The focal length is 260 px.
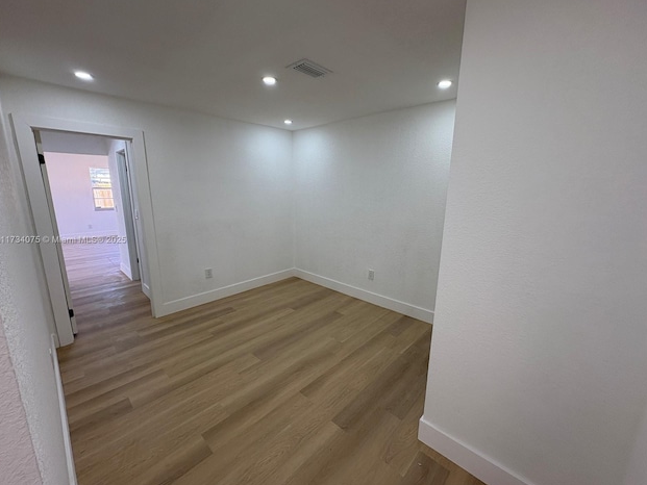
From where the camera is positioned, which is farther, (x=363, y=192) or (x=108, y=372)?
(x=363, y=192)

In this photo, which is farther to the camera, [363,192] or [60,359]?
[363,192]

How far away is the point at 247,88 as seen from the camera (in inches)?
92.6

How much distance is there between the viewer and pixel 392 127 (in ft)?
9.94

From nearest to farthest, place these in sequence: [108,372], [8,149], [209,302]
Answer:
[8,149]
[108,372]
[209,302]

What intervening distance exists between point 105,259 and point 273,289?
4411mm

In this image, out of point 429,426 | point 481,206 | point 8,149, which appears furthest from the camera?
point 8,149

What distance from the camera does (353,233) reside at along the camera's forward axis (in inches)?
144

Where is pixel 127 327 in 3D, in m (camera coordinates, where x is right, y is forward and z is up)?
(-2.19, 2.93, -0.95)

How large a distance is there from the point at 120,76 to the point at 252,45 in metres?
1.29

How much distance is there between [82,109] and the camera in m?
2.44

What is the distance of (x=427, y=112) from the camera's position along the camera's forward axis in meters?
2.74

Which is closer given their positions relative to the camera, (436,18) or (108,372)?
(436,18)

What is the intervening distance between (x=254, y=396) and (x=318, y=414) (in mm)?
508

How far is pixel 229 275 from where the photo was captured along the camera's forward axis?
3767 millimetres

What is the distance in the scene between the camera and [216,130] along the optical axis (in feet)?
10.9

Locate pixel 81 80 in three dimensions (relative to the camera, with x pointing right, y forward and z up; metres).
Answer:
(-2.04, 2.20, 1.37)

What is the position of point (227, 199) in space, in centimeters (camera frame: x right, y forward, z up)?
(-132, 358, 59)

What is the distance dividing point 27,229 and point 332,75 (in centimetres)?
253

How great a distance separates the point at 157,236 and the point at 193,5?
244 cm

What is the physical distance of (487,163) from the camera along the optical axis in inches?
47.2

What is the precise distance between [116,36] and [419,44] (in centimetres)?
185

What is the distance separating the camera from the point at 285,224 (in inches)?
173
